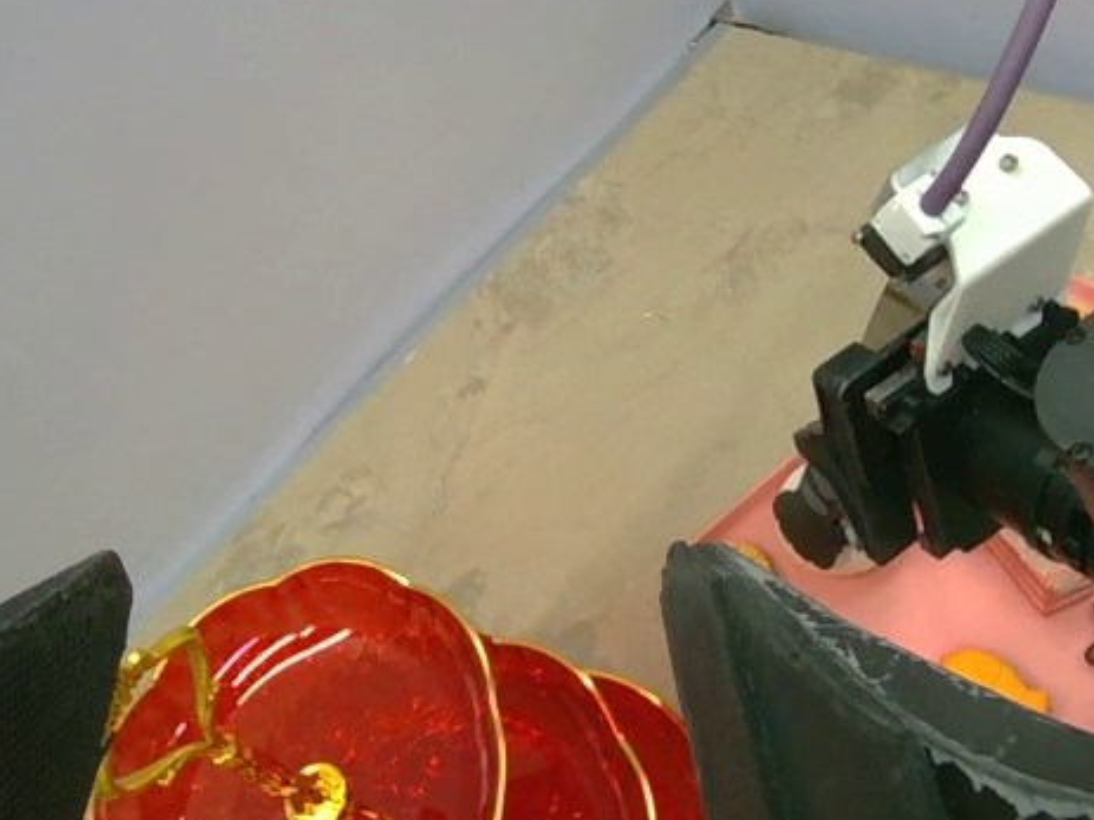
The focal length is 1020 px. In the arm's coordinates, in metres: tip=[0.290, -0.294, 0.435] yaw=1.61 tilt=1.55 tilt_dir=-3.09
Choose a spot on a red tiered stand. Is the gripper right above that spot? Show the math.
Red tiered stand: pixel (324, 750)
Going straight down, the gripper lands: below the picture
Error right in the picture ≈ -0.122 m
Error up in the picture ≈ 0.060 m
Picture right, in the arm's axes = (cos(yaw), sin(yaw)) = (cos(1.61), sin(1.61)) = (-0.039, 0.999)
Picture up, in the arm's axes = (-sin(yaw), cos(yaw)) = (-0.999, -0.039)
Move = error right × picture right + error up × picture up = -0.122 × (-0.039, 0.999) + 0.060 × (-0.999, -0.039) = (-0.055, -0.124) m
New position = tip + move = (0.290, -0.294) + (-0.055, -0.124) = (0.235, -0.418) m
Length of the move = √((-0.055)² + (-0.124)²) = 0.136 m
Lined up (within 0.02 m)? 0.136 ≥ 0.02, so no
